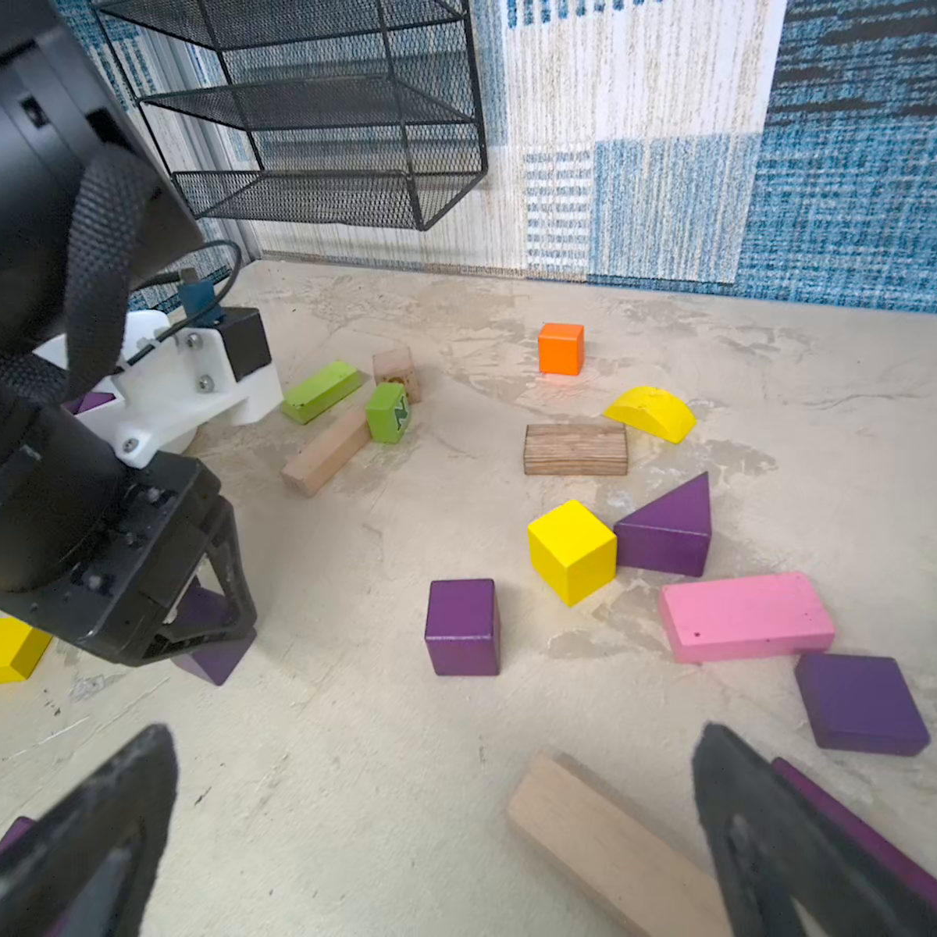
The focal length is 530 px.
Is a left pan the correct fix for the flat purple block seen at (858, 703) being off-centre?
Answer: no
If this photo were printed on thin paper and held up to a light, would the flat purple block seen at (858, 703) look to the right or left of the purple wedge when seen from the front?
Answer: right
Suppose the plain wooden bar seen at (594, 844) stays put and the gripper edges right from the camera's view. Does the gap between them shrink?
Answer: yes
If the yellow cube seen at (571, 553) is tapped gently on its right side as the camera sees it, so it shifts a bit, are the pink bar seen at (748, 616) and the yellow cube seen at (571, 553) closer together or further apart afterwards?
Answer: further apart
